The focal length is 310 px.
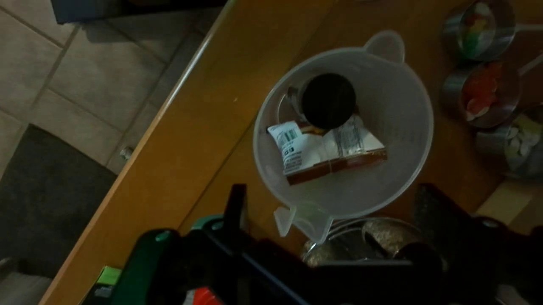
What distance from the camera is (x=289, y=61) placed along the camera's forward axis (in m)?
0.33

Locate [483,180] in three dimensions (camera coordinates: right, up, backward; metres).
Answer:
(0.268, -0.034, -0.399)

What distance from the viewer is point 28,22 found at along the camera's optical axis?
3.491ft

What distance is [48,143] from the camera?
1.16 metres

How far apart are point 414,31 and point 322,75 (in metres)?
0.16

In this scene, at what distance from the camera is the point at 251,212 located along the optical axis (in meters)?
0.37

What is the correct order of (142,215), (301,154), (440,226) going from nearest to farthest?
(440,226)
(301,154)
(142,215)

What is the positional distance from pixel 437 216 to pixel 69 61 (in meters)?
1.31

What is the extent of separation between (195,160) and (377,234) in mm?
215

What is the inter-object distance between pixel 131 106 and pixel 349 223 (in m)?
1.04

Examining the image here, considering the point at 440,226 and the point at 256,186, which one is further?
the point at 256,186

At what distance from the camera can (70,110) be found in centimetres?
114.8

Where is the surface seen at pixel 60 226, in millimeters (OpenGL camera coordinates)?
(-837, -283, -1222)

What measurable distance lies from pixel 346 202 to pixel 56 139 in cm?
124.7

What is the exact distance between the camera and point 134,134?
1178 mm

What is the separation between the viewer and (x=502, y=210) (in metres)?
0.38

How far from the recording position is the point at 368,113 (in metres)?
0.31

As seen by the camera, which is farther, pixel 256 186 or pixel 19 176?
pixel 19 176

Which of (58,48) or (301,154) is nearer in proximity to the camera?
(301,154)

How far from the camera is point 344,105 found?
0.25 m

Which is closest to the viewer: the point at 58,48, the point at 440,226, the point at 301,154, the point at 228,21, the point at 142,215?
the point at 440,226

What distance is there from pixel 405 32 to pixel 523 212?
254mm

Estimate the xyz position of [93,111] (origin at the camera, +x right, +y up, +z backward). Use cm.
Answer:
(-66.8, 16.0, -115.4)
